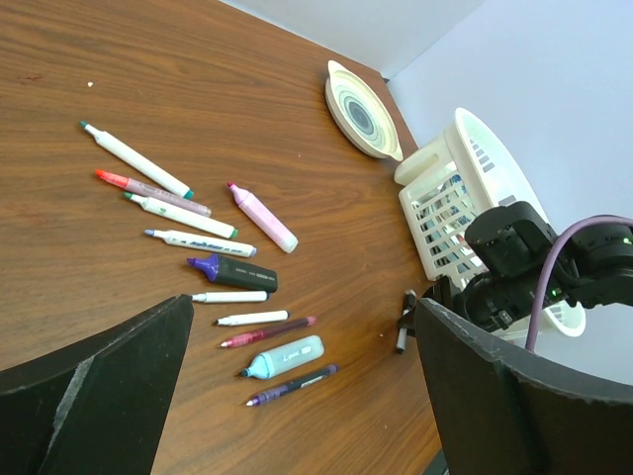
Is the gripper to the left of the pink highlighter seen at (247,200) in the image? no
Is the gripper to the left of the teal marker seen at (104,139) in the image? no
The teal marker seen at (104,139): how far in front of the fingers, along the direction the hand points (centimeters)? 21.0 centimeters
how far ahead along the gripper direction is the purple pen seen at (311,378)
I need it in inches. 2.9 inches
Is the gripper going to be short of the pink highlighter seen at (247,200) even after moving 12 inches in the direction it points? no
